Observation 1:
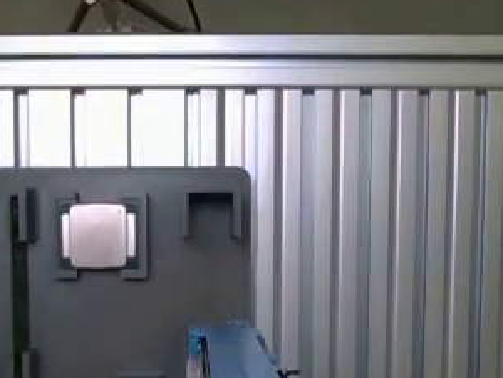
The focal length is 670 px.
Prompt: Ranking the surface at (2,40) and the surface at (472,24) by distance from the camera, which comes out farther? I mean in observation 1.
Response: the surface at (472,24)

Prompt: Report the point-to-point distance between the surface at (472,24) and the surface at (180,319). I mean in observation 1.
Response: 1.072 m

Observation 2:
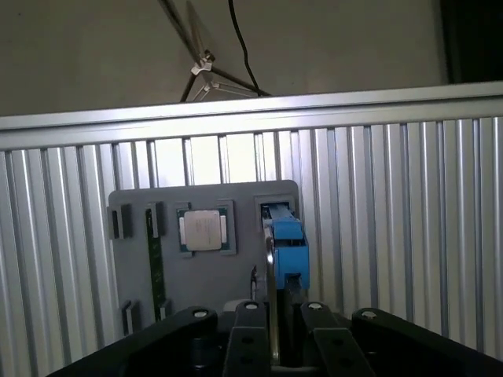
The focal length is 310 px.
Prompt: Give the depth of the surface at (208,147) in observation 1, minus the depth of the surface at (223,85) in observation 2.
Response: -0.581 m

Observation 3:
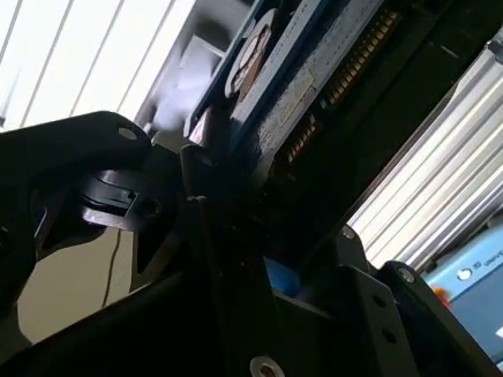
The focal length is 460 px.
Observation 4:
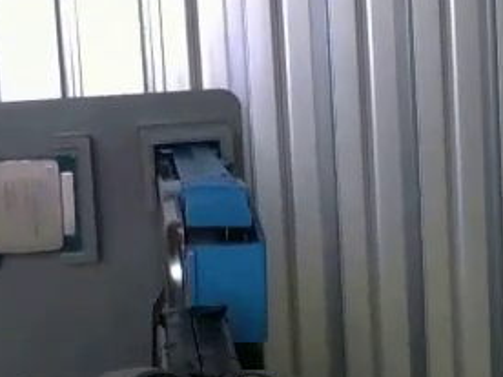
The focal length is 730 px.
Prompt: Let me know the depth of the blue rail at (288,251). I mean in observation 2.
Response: 0.183 m

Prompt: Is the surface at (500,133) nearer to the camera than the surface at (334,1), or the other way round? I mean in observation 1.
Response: the surface at (500,133)

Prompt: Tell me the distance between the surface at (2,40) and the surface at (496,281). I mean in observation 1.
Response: 0.379 m

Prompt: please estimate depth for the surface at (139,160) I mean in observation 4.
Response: 0.330 m

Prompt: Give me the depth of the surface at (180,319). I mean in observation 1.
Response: 0.443 m

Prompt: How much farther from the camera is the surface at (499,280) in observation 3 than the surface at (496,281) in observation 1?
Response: 0.082 m

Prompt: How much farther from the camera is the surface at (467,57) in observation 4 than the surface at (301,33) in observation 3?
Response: 0.233 m

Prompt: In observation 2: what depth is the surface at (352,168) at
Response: 0.342 m

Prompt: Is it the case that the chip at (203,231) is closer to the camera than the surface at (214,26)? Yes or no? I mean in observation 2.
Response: yes

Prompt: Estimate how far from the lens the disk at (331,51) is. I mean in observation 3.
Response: 0.109 m

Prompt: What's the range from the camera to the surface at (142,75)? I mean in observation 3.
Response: 0.442 m

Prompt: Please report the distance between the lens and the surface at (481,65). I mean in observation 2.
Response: 1.031 m

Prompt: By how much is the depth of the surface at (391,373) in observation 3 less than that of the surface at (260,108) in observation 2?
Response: 0.257 m

